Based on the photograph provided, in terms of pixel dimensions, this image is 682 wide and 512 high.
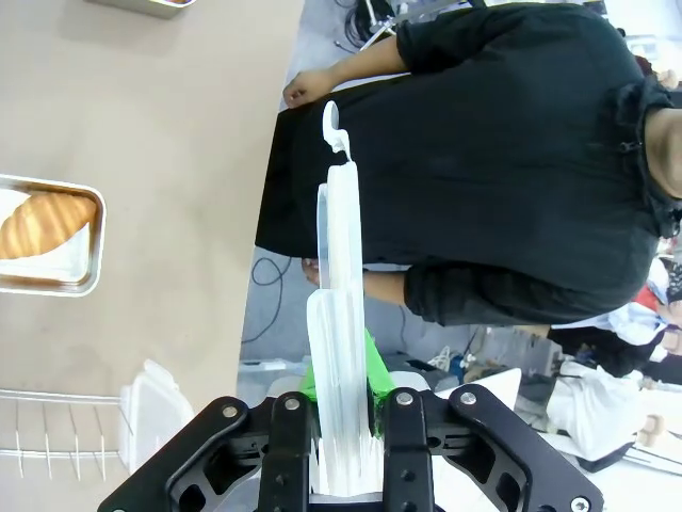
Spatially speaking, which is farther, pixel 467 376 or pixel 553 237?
pixel 467 376

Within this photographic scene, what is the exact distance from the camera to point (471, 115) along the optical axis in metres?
0.453

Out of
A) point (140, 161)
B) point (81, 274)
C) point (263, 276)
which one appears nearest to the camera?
point (81, 274)

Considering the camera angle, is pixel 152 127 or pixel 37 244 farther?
pixel 152 127

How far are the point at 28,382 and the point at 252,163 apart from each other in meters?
0.460

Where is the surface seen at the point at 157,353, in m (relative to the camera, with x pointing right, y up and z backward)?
(-0.261, -0.126, -0.502)

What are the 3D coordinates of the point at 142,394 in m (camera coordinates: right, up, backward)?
(-0.258, -0.168, -0.442)

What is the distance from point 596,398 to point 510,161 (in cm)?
254.8

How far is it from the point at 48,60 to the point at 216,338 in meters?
0.474

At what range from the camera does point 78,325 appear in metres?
0.421

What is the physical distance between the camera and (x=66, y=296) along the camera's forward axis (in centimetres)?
37.1

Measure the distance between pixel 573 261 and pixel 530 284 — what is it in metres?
0.081

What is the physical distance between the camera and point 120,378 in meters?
0.466

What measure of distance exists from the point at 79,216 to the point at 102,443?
0.305 metres

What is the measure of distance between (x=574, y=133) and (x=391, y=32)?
1667 millimetres

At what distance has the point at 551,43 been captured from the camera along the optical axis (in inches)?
15.28

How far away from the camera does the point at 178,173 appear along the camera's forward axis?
50.2 centimetres

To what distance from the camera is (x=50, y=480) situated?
37.9cm

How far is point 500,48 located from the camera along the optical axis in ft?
1.420

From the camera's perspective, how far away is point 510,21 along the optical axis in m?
0.423

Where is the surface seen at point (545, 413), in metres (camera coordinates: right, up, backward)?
(1.573, -1.140, -2.553)

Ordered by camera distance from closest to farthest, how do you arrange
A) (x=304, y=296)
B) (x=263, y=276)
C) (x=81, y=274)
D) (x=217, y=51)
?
1. (x=81, y=274)
2. (x=217, y=51)
3. (x=263, y=276)
4. (x=304, y=296)

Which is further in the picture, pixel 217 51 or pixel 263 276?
pixel 263 276
